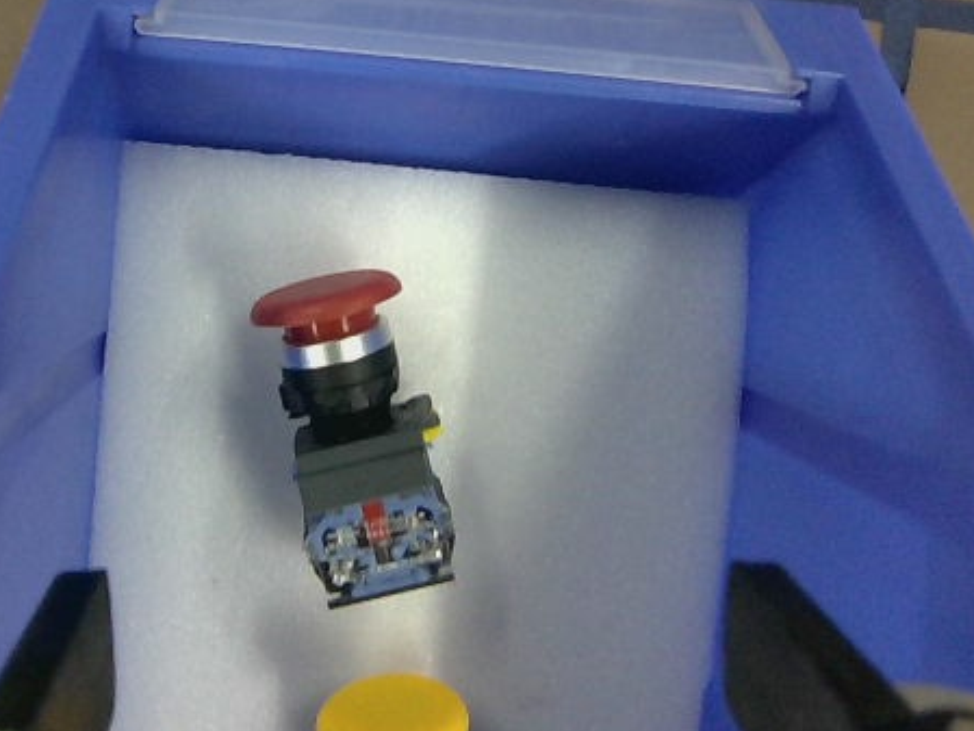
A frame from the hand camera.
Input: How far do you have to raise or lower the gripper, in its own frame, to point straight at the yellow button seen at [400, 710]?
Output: down: 3.0 in
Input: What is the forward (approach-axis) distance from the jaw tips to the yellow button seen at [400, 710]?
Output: about 3.6 in
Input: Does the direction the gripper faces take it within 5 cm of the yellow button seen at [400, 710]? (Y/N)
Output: N
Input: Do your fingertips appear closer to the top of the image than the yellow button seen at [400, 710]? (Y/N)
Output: Y
